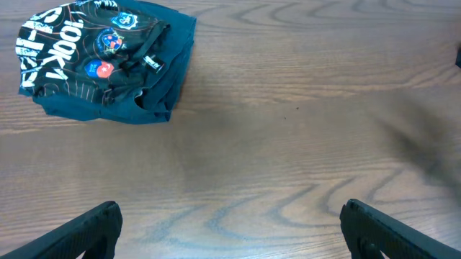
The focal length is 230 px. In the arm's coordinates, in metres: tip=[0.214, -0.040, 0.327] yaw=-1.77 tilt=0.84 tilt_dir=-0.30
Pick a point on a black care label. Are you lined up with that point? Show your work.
Black care label: at (153, 62)
Going straight down, the gripper lands at: (209, 220)
Gap right in the picture ≈ -0.115 m
Gap up in the picture ≈ 0.267 m
Picture right, in the arm's axes = (cos(yaw), sin(yaw)) = (cos(-1.77), sin(-1.77)) = (-0.198, -0.980)
Picture up, in the arm's axes = (-sin(yaw), cos(yaw)) = (0.980, -0.198)
Move = gap right × picture right + gap up × picture up = -0.115 × (-0.198, -0.980) + 0.267 × (0.980, -0.198) = (0.284, 0.060) m
Goal = tip + move = (0.214, -0.040) + (0.284, 0.060) = (0.498, 0.020) m
Distance to move = √(0.284² + 0.060²) = 0.290 m
Lined up (within 0.02 m)? 0.290 ≥ 0.02, so no
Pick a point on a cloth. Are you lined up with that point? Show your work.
Cloth: at (103, 51)
Going straight down, the gripper lands at: (209, 220)
Gap right in the picture ≈ -0.180 m
Gap up in the picture ≈ 0.246 m
Picture right, in the arm's axes = (cos(yaw), sin(yaw)) = (cos(-1.77), sin(-1.77)) = (-0.198, -0.980)
Picture up, in the arm's axes = (-sin(yaw), cos(yaw)) = (0.980, -0.198)
Move = gap right × picture right + gap up × picture up = -0.180 × (-0.198, -0.980) + 0.246 × (0.980, -0.198) = (0.277, 0.128) m
Goal = tip + move = (0.214, -0.040) + (0.277, 0.128) = (0.491, 0.088) m
Distance to move = √(0.277² + 0.128²) = 0.305 m
Lined up (within 0.02 m)? 0.305 ≥ 0.02, so no
